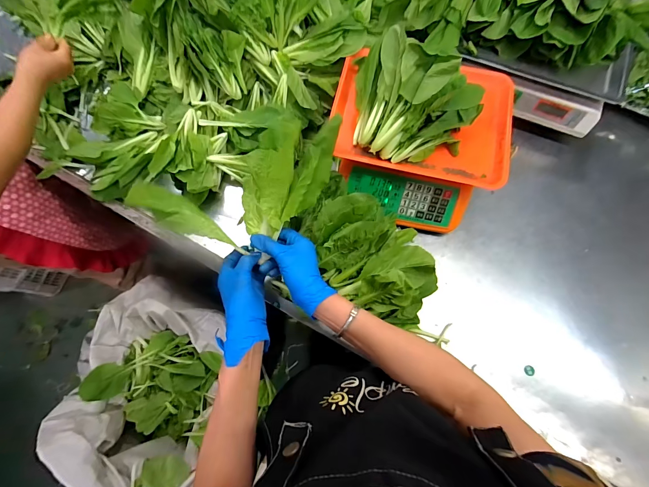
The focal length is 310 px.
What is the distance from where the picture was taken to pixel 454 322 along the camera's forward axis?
1.810 feet

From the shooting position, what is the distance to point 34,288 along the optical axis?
1304 millimetres

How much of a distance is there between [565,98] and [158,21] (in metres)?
0.772

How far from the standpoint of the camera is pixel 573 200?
24.89 inches

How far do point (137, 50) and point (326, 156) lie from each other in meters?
0.515

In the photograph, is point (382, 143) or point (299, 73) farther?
point (299, 73)

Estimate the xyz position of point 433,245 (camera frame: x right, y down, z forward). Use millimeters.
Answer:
(211, 3, 603)

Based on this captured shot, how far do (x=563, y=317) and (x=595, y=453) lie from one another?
205mm

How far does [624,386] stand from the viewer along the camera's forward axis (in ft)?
1.745

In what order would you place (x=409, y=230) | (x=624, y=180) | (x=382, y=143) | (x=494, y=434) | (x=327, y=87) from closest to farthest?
(x=494, y=434) < (x=382, y=143) < (x=409, y=230) < (x=327, y=87) < (x=624, y=180)

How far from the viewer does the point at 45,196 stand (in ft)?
2.259

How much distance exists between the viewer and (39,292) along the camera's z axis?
1.326 m

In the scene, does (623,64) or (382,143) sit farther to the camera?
(623,64)

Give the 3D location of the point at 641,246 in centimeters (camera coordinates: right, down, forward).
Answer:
(61.5, 0.6, 60.7)

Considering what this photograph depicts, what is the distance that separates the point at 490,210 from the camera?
62.1 cm

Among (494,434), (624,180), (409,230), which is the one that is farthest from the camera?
(624,180)

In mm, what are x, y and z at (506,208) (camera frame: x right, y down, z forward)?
(361, -70, 620)

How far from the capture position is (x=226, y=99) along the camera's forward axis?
0.629 meters

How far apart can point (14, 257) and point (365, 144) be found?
77.9 cm

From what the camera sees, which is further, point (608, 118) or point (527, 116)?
point (608, 118)

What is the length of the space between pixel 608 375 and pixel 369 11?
817 mm

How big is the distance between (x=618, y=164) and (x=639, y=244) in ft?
0.638

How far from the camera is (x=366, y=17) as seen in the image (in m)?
0.650
